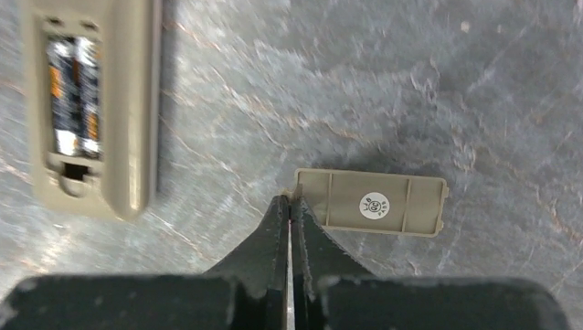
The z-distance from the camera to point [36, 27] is 13.8 cm.
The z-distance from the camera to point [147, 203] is 16.4 cm.
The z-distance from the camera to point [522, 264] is 16.5 cm.
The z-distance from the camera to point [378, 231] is 15.6 cm.
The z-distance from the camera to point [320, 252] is 9.2 cm.
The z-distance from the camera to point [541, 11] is 13.6 cm.
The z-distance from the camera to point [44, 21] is 13.7 cm.
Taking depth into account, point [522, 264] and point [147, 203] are 15.9 cm apart.
